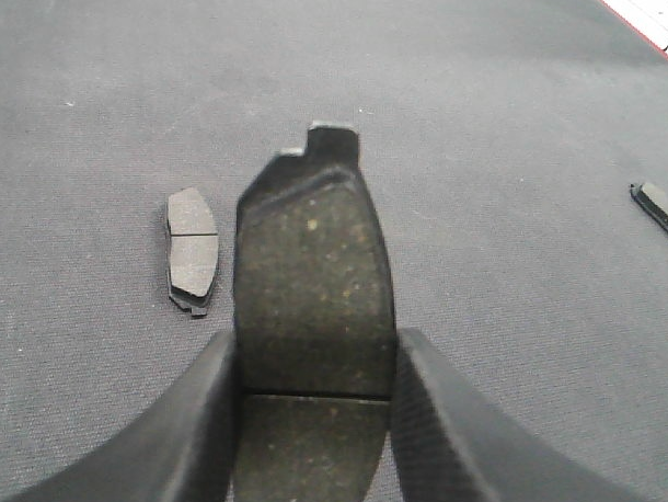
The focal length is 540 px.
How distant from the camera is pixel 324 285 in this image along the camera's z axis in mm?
113

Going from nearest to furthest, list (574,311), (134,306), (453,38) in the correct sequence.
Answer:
(134,306)
(574,311)
(453,38)

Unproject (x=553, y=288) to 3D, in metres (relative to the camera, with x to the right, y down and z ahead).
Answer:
(0.185, 0.032, 0.466)

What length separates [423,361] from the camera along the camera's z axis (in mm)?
107

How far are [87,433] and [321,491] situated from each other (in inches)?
8.81

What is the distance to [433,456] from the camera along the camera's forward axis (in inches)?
3.41

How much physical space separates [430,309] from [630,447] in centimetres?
16.2

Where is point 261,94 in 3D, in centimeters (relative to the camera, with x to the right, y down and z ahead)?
(-7.5, -15.9, 54.1)

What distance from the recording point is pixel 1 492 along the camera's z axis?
27.0cm

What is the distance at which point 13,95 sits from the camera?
44.8 centimetres

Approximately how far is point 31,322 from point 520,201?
432 millimetres

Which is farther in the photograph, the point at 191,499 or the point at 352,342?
the point at 352,342

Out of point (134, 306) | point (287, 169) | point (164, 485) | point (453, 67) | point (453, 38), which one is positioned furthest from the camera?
point (453, 38)

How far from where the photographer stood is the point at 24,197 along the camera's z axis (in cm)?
38.4

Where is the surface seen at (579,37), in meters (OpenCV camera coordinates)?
(0.391, -0.340, 0.864)

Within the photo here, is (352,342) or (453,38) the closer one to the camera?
(352,342)

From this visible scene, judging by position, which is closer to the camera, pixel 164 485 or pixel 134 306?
pixel 164 485

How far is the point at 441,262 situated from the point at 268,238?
35.5 centimetres

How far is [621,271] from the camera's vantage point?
0.504 meters

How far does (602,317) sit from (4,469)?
0.435m

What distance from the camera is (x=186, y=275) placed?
362 mm

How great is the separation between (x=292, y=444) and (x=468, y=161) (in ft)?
1.574

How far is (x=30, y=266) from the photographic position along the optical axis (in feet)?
1.152
